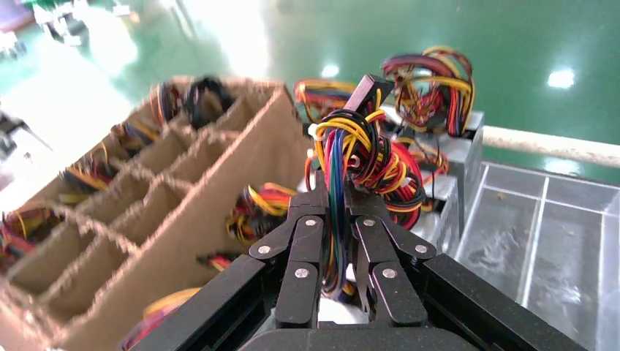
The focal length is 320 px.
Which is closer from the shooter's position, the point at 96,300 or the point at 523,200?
the point at 96,300

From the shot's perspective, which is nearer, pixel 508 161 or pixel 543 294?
pixel 543 294

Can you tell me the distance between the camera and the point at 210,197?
37.3 cm

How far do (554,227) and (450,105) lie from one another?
22.6cm

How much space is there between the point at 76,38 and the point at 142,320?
5312 millimetres

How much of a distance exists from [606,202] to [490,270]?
0.168 meters

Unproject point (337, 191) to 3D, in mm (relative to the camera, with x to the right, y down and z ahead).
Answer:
(10, 5, 131)

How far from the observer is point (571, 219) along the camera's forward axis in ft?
1.334

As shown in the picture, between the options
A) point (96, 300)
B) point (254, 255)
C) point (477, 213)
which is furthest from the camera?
point (477, 213)

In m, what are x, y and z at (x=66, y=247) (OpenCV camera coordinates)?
(-0.317, 0.088, 0.407)

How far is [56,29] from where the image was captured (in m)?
4.377

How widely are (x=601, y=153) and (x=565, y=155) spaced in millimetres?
33

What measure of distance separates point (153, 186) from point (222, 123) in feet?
0.449

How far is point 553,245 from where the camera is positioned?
39.3 cm

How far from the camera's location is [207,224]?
37.3 cm

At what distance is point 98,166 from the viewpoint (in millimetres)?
471

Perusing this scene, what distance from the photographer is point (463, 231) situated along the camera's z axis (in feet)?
1.305

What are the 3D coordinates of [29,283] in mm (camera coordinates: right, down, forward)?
(-339, 125, 379)

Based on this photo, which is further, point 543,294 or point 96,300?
point 543,294

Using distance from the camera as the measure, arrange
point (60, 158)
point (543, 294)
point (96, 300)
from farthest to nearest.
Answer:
point (60, 158), point (543, 294), point (96, 300)

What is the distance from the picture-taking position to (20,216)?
41.2 cm

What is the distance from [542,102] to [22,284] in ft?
6.729

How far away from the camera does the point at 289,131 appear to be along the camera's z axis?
468 mm
